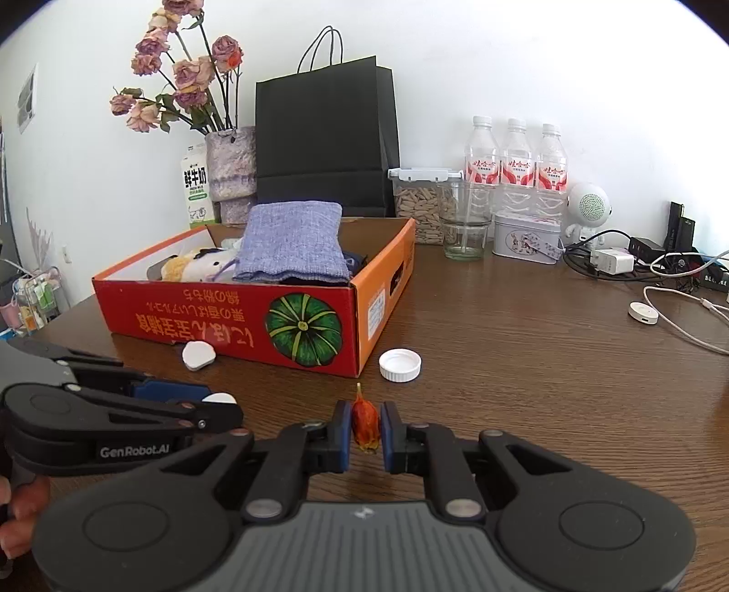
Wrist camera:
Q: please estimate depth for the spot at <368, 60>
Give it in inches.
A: Approx. 16.3 in.
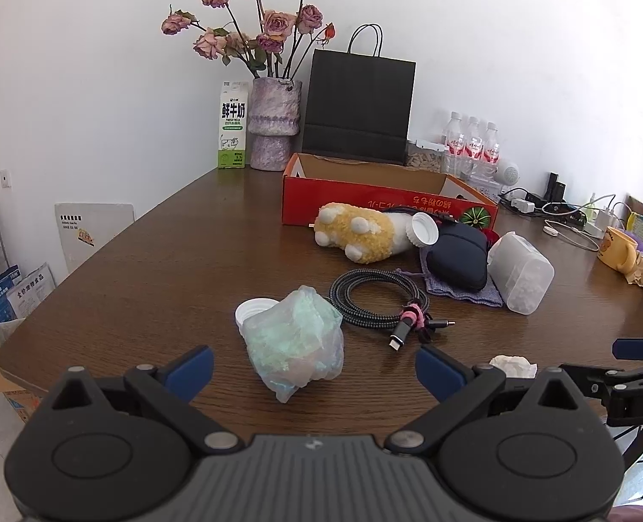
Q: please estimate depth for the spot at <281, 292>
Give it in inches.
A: Approx. 11.8 in.
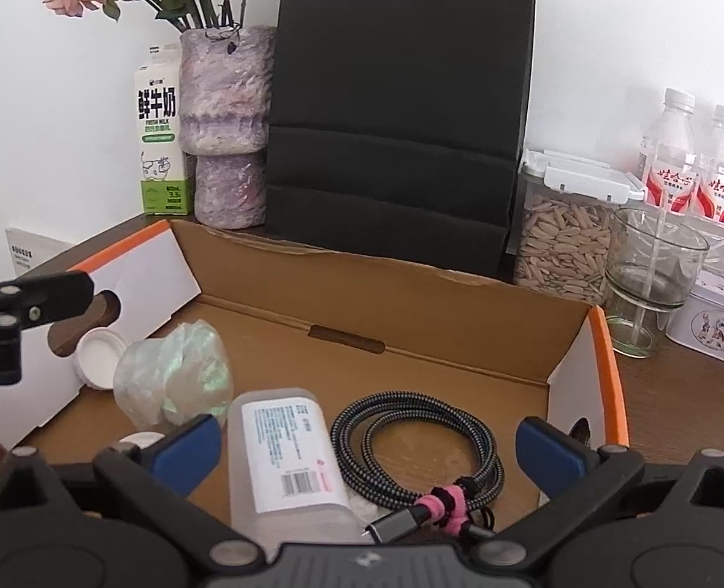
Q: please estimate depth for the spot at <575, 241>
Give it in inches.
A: Approx. 15.1 in.
